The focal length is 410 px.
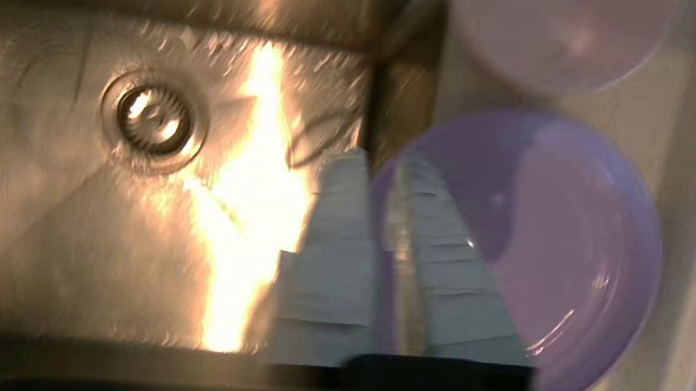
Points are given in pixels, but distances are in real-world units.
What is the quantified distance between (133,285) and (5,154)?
0.676ft

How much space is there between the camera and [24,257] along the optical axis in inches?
18.37

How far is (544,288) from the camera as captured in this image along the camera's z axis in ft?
0.895

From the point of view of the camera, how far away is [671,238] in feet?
0.893

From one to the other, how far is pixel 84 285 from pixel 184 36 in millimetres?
317

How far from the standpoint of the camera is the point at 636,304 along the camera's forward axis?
26.3cm

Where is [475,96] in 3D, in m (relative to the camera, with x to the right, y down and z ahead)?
(0.082, -0.064, 0.261)

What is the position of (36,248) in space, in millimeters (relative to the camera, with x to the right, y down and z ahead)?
(-367, 62, 466)

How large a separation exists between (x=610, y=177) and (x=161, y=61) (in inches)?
17.45

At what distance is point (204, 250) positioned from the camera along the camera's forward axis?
0.481 metres

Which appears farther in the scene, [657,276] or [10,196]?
[10,196]

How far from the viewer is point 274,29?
0.424 m

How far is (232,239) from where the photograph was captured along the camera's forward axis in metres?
0.482

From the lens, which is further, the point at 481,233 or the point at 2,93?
the point at 2,93

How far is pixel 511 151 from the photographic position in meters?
0.256

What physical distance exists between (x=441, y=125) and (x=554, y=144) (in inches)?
3.02

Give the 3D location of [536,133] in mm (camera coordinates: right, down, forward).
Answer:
(118, -39, 255)

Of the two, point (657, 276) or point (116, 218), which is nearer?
point (657, 276)

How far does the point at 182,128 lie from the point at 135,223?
126 mm

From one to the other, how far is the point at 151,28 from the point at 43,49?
4.79 inches

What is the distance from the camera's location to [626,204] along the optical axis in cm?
25.9
